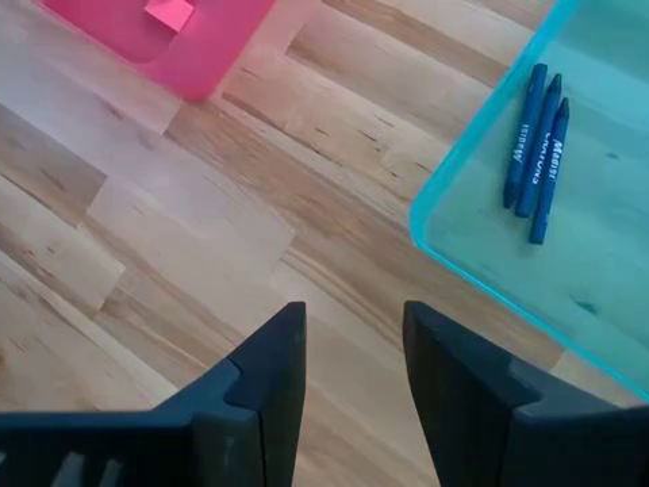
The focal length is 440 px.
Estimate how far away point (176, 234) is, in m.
0.30
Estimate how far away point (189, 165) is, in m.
0.30
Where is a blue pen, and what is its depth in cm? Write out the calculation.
Location: (540, 72)
Edges: (508, 207), (542, 64)
Size in the image = sqrt((542 - 508)^2 + (207 - 64)^2) = 147 px
True size: about 8.9 cm
Distance = focal length * true size / size in the image = 440 * 8.9 / 147 = 26.6 cm
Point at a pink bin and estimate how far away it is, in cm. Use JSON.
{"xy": [179, 38], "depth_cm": 23.7}
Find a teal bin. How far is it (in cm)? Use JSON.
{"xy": [626, 284], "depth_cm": 24.8}
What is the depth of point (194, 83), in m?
0.28
